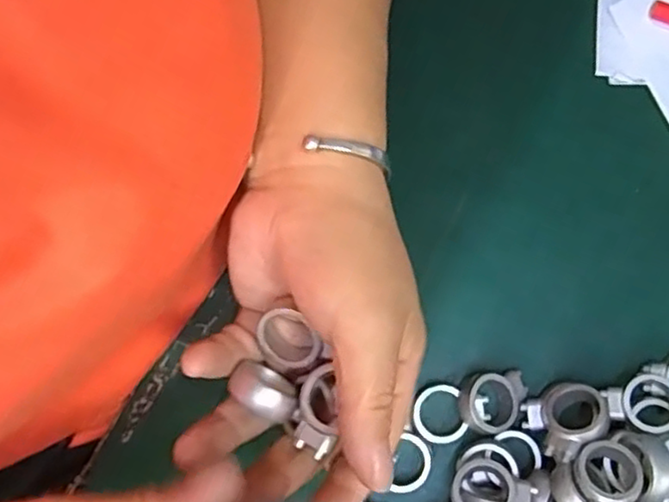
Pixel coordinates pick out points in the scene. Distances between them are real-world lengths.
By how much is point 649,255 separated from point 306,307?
17.8 centimetres

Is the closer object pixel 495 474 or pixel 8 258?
pixel 8 258

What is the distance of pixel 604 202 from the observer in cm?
30.3

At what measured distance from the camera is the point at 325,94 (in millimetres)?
236

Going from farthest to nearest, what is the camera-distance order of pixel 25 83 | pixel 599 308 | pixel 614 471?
1. pixel 599 308
2. pixel 614 471
3. pixel 25 83

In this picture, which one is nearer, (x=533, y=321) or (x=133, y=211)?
(x=133, y=211)

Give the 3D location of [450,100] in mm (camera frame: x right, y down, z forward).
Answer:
(60, -77, 325)

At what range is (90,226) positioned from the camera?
0.645 feet

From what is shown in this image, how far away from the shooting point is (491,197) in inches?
12.16

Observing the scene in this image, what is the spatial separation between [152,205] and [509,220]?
6.84 inches

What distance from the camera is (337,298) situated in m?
0.211

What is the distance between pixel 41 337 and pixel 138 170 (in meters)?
0.068

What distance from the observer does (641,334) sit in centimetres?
28.7

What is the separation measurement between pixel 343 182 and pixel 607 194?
0.152 m

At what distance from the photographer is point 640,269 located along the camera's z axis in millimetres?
295

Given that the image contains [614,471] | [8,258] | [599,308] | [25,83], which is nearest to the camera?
[25,83]

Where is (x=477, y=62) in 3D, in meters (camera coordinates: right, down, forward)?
(0.074, -0.097, 0.328)

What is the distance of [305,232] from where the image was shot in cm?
22.0

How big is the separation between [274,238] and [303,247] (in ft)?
0.054

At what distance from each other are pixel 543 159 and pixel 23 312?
23.1cm

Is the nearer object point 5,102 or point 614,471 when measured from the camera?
point 5,102

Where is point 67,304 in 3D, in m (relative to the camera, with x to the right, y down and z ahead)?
(-0.083, 0.017, 0.215)

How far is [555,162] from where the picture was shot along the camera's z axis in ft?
1.015
